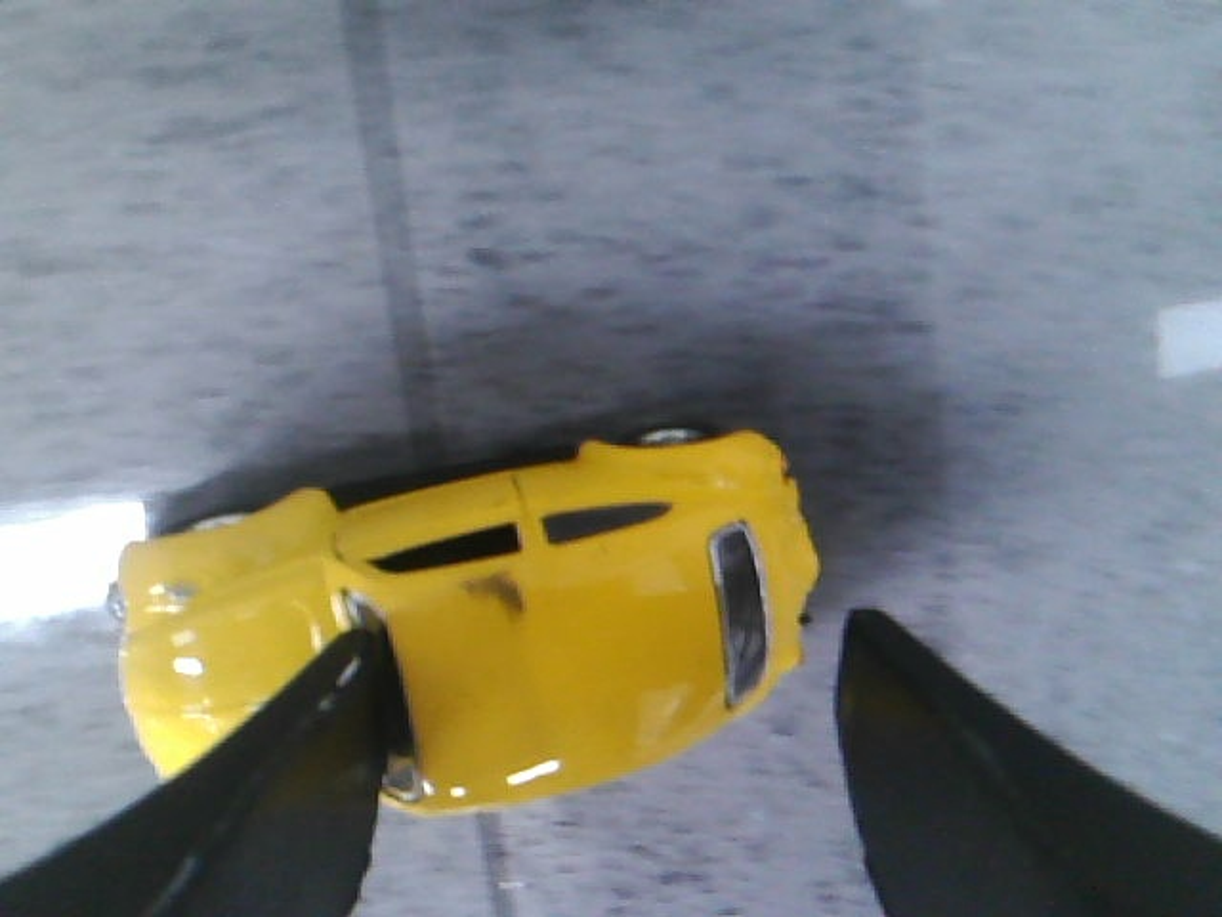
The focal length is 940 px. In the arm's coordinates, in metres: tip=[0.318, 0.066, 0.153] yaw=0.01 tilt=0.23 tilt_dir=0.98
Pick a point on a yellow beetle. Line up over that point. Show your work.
Yellow beetle: at (478, 619)
Going straight down, the gripper lands at: (629, 694)
Error right in the image ≈ -0.018 m
Error up in the image ≈ 0.011 m
Image right, in the arm's axes = (cos(yaw), sin(yaw)) = (cos(0.01), sin(0.01)) = (1.000, 0.010)
Image up, in the arm's axes = (-sin(yaw), cos(yaw)) = (-0.010, 1.000)
Move = error right × image right + error up × image up = -0.018 × (1.000, 0.010) + 0.011 × (-0.010, 1.000) = (-0.018, 0.011) m
Target = tip + move = (0.318, 0.066) + (-0.018, 0.011) = (0.300, 0.077) m
Length of the move = √((-0.018)² + 0.011²) = 0.021 m
Lined up to begin with (within 0.02 m)? 0.021 ≥ 0.02, so no
